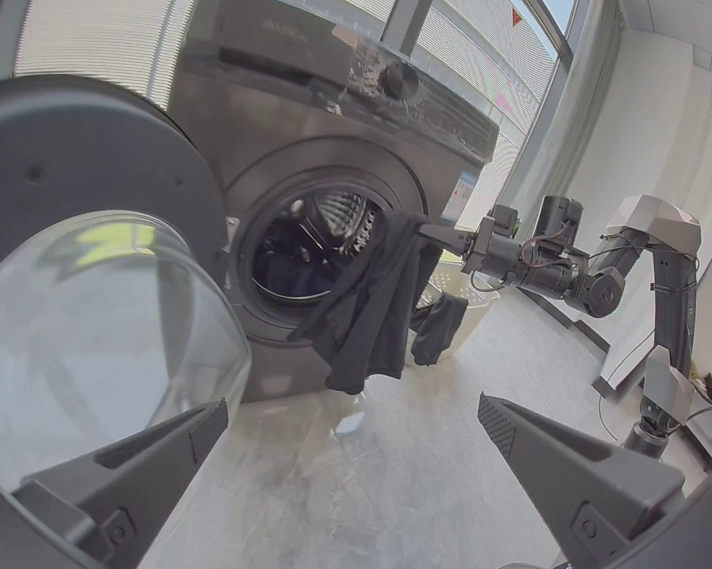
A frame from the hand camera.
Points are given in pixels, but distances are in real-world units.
distance the spot at pixel (408, 477) to the spot at pixel (303, 420) - 33.3 centimetres
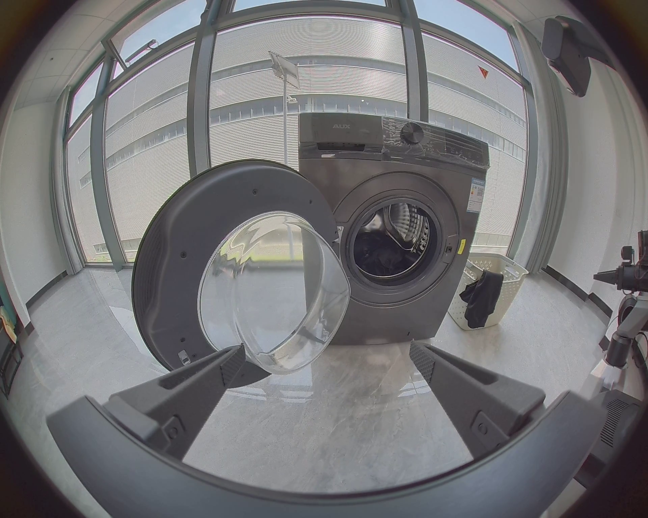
distance the spot at pixel (353, 107) to the spot at pixel (349, 258) - 104.7 centimetres
